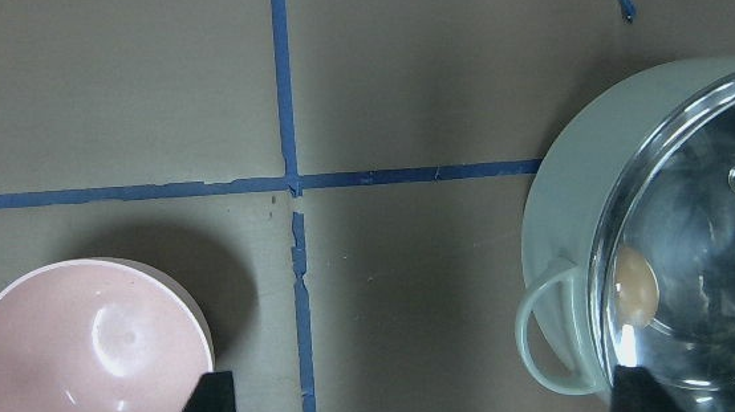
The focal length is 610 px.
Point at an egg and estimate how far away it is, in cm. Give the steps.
Position in the image: (637, 288)
Edge pixels: (636, 251), (636, 327)
Apparent span = 327 - 251 = 76 px
True span ~ 5.1 cm
Depth = focal length * true span / apparent span = 610 * 5.1 / 76 = 40.9 cm
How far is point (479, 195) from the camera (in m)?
0.45
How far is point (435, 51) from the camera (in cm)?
43.6
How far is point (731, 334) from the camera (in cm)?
41.4
